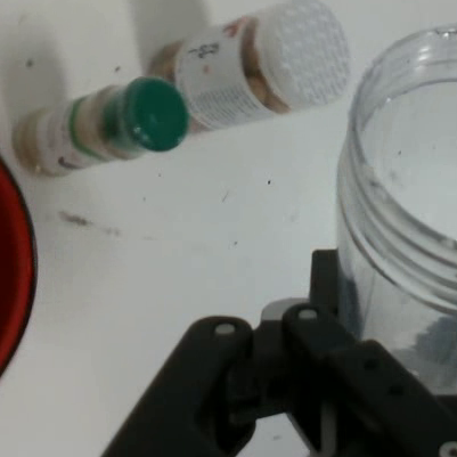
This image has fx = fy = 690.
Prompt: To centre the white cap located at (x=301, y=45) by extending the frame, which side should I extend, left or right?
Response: right

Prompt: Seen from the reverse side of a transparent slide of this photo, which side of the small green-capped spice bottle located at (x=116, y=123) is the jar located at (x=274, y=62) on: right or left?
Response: left

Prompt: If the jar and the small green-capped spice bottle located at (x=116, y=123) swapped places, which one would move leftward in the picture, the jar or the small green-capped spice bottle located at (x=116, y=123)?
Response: the jar

